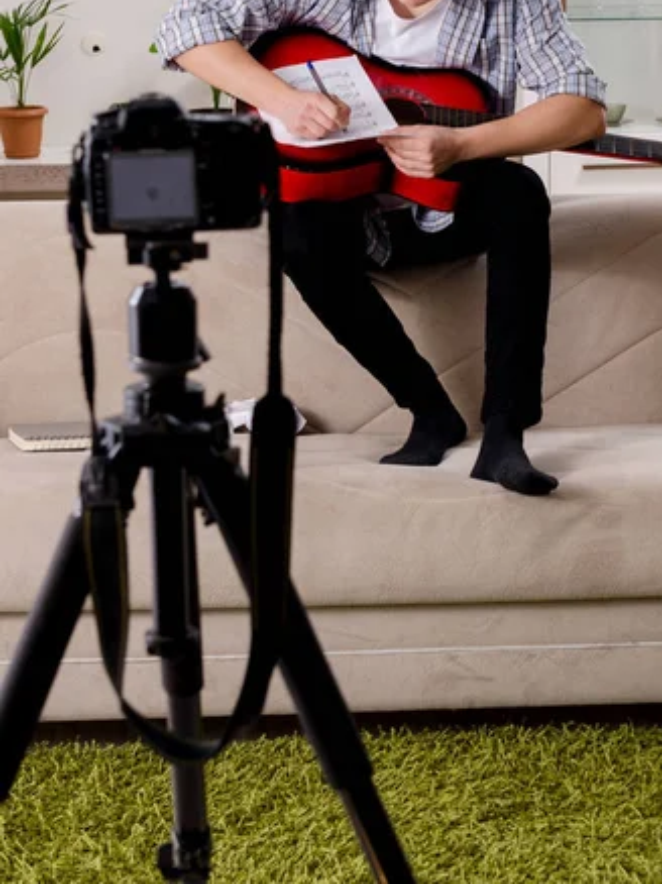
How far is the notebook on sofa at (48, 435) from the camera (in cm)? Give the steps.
Opposite edges: (7, 438), (90, 436)
True size ≈ 12.6 cm
Size in pixels = √((90 - 7)² + (438 - 436)²) = 83 px
Focal length ≈ 1520 px
Distance from the camera = focal length × true size / size in pixels = 1520 × 12.6 / 83 = 230.7 cm
